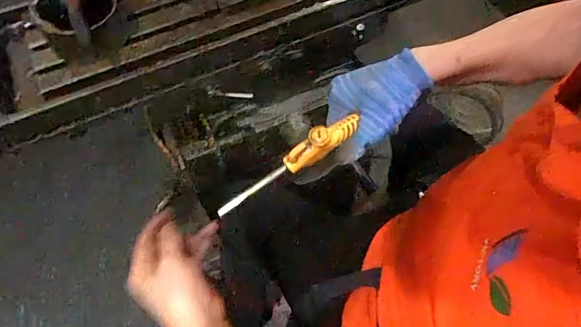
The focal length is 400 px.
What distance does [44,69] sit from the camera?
0.543 metres

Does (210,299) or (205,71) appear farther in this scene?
(205,71)

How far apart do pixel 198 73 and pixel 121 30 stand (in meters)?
0.122

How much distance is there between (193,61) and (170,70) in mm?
35

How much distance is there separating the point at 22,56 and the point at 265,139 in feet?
1.317

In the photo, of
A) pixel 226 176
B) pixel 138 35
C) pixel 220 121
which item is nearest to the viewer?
pixel 138 35

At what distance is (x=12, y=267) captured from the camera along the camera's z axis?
1.290m

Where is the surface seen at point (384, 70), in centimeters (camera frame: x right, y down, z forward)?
(9.3, -9.2, 39.6)

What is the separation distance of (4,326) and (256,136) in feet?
3.458

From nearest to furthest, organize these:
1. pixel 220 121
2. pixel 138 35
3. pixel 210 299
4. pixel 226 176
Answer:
pixel 210 299, pixel 138 35, pixel 220 121, pixel 226 176

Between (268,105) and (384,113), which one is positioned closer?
(384,113)

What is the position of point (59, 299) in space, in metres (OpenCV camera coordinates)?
(-0.706, 0.416, 1.220)

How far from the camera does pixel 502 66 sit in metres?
0.402

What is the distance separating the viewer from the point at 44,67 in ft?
1.789

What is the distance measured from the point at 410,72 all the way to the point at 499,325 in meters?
0.256

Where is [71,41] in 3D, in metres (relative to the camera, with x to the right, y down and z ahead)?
(-0.293, -0.162, 0.533)

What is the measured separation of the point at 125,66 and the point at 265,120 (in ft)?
0.814

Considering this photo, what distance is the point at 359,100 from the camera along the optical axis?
38.1cm

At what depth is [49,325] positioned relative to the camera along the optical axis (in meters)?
1.176

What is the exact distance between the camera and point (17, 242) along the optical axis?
130.7 centimetres

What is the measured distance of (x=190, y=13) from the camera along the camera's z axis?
1.949 ft

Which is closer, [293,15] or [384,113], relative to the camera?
[384,113]

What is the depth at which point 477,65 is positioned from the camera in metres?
0.399
